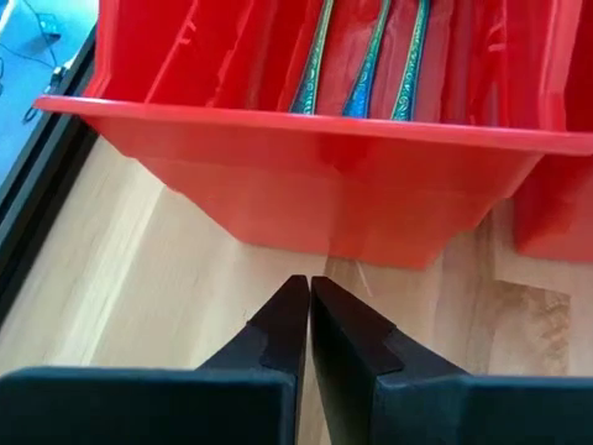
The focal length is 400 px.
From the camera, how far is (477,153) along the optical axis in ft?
0.23

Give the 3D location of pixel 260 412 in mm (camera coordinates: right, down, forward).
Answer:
(-3, 17, 35)

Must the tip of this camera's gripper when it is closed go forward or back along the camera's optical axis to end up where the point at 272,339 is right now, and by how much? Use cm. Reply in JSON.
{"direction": "back", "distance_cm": 4.2}

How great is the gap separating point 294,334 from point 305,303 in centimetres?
1.6

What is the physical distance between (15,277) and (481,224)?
0.21 m

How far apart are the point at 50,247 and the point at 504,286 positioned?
0.20 meters

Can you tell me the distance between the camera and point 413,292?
0.515 ft

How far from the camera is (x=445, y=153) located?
0.07 metres

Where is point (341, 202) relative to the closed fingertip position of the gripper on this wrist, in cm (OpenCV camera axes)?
(0.8, -2.5, -0.4)

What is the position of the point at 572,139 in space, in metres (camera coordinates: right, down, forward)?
(0.043, -0.013, 0.065)

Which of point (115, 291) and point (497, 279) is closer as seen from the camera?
point (497, 279)

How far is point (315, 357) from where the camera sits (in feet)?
0.31

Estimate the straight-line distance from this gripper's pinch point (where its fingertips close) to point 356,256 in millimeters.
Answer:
51

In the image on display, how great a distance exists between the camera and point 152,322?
0.549 ft

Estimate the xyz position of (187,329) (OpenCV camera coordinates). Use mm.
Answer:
(-46, 45, 164)

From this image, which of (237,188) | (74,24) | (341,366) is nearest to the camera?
(341,366)

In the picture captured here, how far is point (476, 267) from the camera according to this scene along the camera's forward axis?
15.7 cm

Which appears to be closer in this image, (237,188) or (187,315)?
(237,188)

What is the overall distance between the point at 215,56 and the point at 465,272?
12.4cm

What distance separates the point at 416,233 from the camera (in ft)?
0.38

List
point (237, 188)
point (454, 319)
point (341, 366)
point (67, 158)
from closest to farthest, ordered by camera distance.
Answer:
1. point (341, 366)
2. point (237, 188)
3. point (454, 319)
4. point (67, 158)

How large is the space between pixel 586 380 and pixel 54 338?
193 mm

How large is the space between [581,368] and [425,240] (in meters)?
0.07

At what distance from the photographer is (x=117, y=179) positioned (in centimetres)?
20.2

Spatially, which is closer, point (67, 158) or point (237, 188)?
point (237, 188)

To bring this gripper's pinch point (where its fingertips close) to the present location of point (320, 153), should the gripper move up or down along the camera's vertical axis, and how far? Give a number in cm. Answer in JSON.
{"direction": "up", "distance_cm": 3.4}

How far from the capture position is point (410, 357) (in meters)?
0.06
